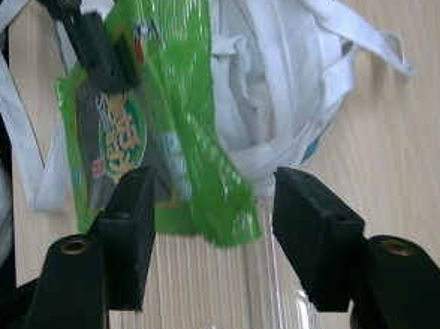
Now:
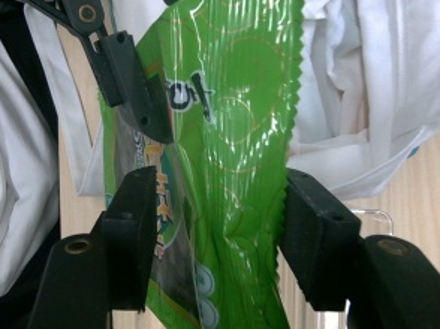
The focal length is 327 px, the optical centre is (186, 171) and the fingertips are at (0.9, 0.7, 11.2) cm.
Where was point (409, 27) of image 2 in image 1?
[293, 56]
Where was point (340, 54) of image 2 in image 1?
[251, 80]
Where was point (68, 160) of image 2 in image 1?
[22, 183]
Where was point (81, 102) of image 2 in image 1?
[33, 131]
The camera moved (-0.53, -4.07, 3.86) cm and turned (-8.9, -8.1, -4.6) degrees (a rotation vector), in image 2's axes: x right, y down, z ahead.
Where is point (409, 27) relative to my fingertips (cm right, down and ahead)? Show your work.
Same point in image 1: (293, 56)
Lens distortion: small
Without the rotation = (293, 56) rotated by (8.9, 8.1, 4.6) degrees = (370, -2)
Parallax in x = 370 - 409 = -39 px
Pixels from centre = 370 - 186 = 184 px
Depth = (focal length · move right - pixels from centre · move ahead) / parallax = (327 · (-0.53) - 184 · 3.86) / (-39) = (-173.31 - 710.24) / (-39) = -883.55 / (-39) = 22.7 cm
Right of the camera ≈ 15.7 cm
Down from the camera ≈ -10.1 cm
From the fingertips = (right, down, depth) - fingertips = (15.7, -10.1, 22.7) - (0.9, 0.7, 11.2) = (14.8, -10.8, 11.5) cm
Between the fingers? no
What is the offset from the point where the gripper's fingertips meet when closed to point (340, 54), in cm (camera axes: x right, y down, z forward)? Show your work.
Same point in image 1: (251, 80)
Lens distortion: small
Without the rotation = (251, 80) rotated by (8.9, 8.1, 4.6) degrees = (316, 25)
Parallax in y = 25 - 54 = -29 px
Pixels from centre = 25 - 171 = -146 px
Depth = (focal length · move down - pixels from centre · move ahead) / parallax = (327 · (-4.07) - (-146) · 3.86) / (-29) = (-1330.89 - (-563.56)) / (-29) = -767.33 / (-29) = 26.5 cm
Right of the camera ≈ 12.6 cm
Down from the camera ≈ -9.6 cm
From the fingertips = (right, down, depth) - fingertips = (12.6, -9.6, 26.5) - (0.9, 0.7, 11.2) = (11.7, -10.3, 15.3) cm
Between the fingers? no
